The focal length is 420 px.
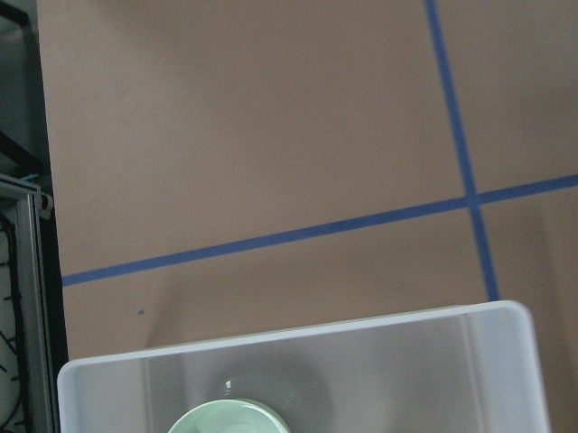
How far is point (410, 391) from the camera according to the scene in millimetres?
357

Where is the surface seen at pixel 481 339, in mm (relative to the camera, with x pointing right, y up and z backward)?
(160, -101, -350)

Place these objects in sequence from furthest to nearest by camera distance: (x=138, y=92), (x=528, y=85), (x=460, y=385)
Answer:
(x=138, y=92) → (x=528, y=85) → (x=460, y=385)

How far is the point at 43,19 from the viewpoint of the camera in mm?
458

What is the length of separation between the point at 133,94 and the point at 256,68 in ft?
0.429

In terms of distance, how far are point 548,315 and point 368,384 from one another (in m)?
0.163

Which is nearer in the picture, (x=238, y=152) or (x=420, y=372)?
(x=420, y=372)

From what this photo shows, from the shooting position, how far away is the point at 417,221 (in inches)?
14.81

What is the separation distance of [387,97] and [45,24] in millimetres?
378

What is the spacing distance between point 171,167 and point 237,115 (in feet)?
0.275

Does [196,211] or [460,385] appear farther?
[196,211]

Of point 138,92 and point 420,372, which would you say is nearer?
point 420,372

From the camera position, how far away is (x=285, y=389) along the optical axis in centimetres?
37.1

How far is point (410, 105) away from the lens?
1.281 feet

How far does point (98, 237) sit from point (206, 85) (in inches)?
7.31

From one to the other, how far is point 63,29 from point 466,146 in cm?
43.4

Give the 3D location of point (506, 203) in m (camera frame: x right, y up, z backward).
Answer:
(0.190, 0.014, -0.368)

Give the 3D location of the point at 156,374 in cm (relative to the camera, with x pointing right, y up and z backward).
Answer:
(-12.3, -14.5, -38.9)

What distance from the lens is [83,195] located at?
0.424 metres

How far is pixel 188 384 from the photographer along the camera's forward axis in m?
0.384

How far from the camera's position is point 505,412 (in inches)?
12.69

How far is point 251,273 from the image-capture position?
1.281ft

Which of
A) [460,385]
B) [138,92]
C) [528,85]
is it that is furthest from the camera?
[138,92]
